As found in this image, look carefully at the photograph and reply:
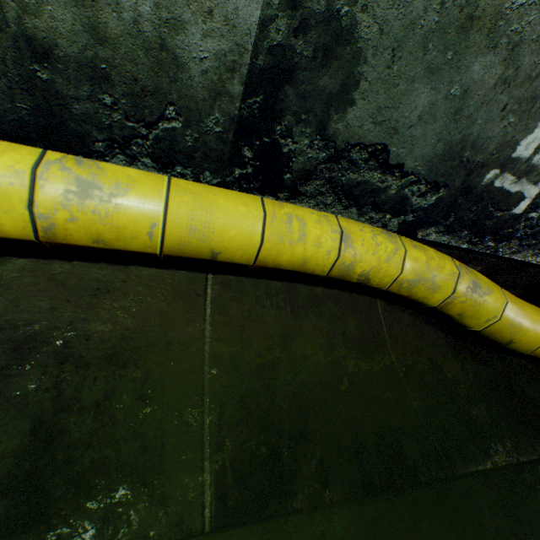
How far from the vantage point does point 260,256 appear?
4.79 feet

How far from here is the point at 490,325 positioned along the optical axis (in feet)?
6.50

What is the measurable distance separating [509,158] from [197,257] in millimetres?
2297

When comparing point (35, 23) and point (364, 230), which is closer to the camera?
point (35, 23)

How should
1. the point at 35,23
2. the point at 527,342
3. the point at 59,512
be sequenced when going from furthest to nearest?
the point at 527,342 → the point at 35,23 → the point at 59,512

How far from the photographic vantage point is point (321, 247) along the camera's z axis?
60.0 inches

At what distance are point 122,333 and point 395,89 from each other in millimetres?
1932

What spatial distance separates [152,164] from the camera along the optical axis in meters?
1.49

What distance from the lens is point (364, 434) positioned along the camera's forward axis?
1.40 meters

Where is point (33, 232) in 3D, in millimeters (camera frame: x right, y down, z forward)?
(-961, -153, 1097)

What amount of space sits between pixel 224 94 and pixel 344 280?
124 cm

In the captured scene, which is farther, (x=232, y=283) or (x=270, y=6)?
(x=232, y=283)

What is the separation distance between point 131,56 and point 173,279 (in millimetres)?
1043

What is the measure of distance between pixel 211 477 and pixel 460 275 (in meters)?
1.90

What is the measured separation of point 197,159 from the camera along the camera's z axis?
1.53m

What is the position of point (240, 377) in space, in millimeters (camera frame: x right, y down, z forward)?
(-149, 551, 1382)

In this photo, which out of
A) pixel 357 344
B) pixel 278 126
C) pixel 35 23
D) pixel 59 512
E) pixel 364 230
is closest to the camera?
pixel 59 512

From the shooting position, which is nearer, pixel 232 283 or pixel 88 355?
pixel 88 355

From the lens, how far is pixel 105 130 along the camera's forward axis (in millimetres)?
1336

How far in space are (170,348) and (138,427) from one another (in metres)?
0.36

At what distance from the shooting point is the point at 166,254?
1332mm

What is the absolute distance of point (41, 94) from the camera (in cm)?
119

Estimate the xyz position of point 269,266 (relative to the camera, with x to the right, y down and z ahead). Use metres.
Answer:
(0.00, -0.02, 1.51)
